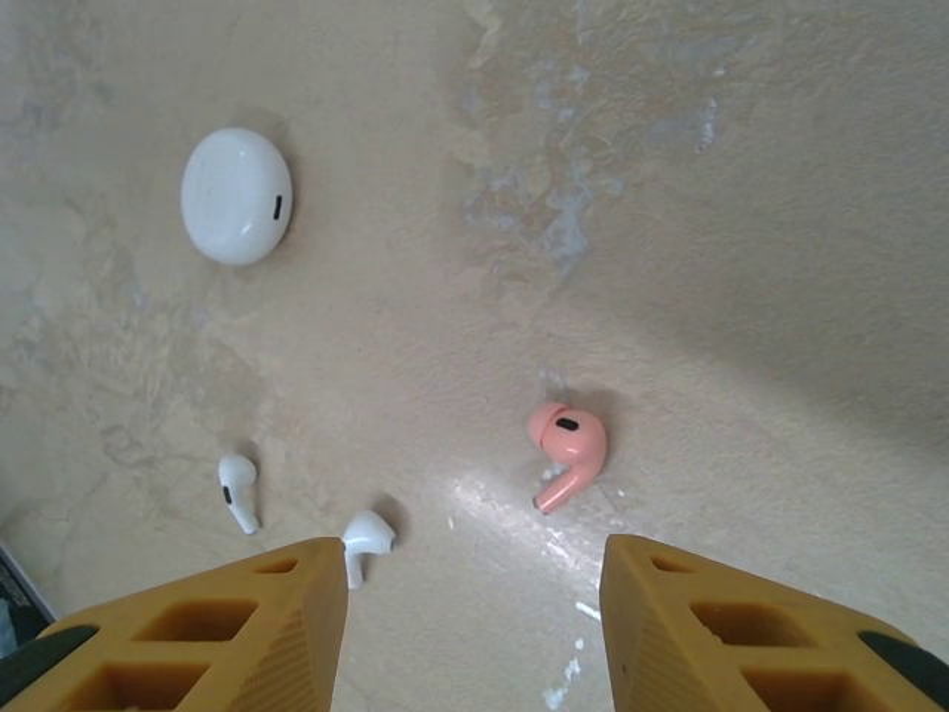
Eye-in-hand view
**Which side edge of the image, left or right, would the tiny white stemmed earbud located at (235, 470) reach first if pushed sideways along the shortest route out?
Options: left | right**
left

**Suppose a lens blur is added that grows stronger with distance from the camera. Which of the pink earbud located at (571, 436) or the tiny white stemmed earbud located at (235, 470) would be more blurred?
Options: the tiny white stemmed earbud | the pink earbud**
the tiny white stemmed earbud

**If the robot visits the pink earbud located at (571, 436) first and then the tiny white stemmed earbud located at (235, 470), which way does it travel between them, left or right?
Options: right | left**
left

